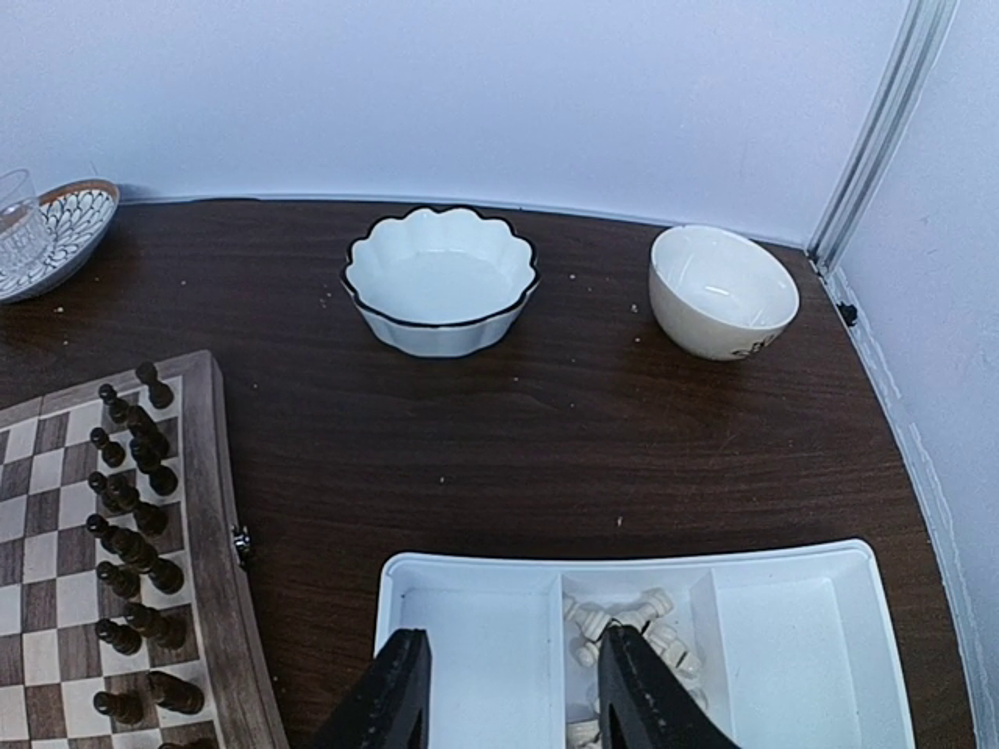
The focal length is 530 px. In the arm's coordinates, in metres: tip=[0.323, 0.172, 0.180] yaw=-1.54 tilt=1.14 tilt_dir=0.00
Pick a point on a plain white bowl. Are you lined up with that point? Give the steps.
Plain white bowl: pixel (439, 281)
Going straight down, the gripper lands at: (495, 717)
Offset right in the picture ≈ -0.046 m
Offset up in the picture ≈ 0.303 m
Picture right, in the arm's axes = (cos(yaw), sin(yaw)) = (cos(-1.54), sin(-1.54)) = (0.031, -1.000)
Picture up, in the arm's axes = (-sin(yaw), cos(yaw)) = (1.000, 0.031)
Move = offset right × picture right + offset up × picture up = -0.046 × (0.031, -1.000) + 0.303 × (1.000, 0.031) = (0.302, 0.055) m
Goal = tip + move = (0.323, 0.172) + (0.302, 0.055) = (0.625, 0.227) m
Distance to move = √(0.302² + 0.055²) = 0.307 m
Lined up (within 0.02 m)? 0.307 ≥ 0.02, so no
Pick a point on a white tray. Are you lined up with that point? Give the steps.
White tray: pixel (789, 624)
Going straight down, the gripper lands at: (495, 717)
Offset right in the picture ≈ 0.170 m
Offset up in the picture ≈ 0.037 m
Picture right, in the arm's axes = (cos(yaw), sin(yaw)) = (cos(-1.54), sin(-1.54)) = (0.031, -1.000)
Picture up, in the arm's axes = (-sin(yaw), cos(yaw)) = (1.000, 0.031)
Move = offset right × picture right + offset up × picture up = 0.170 × (0.031, -1.000) + 0.037 × (1.000, 0.031) = (0.042, -0.169) m
Goal = tip + move = (0.323, 0.172) + (0.042, -0.169) = (0.365, 0.003) m
Distance to move = √(0.042² + (-0.169)²) = 0.174 m
Lined up (within 0.02 m)? 0.174 ≥ 0.02, so no
